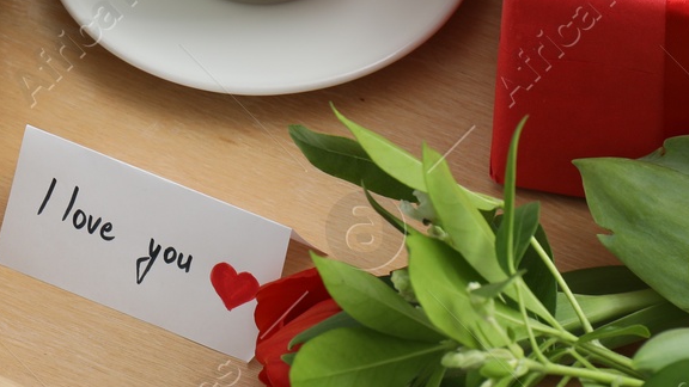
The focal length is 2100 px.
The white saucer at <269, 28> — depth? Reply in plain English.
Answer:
Maybe 29.3 in.
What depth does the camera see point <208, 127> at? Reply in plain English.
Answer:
It's about 29.8 in away.
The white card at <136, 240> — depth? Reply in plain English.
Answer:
Looks like 28.2 in.
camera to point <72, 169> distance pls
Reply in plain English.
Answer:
The camera is 28.3 in from point <72, 169>.
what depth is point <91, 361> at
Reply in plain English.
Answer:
I'd say 27.8 in.
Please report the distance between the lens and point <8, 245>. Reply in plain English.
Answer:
Its depth is about 28.8 in.
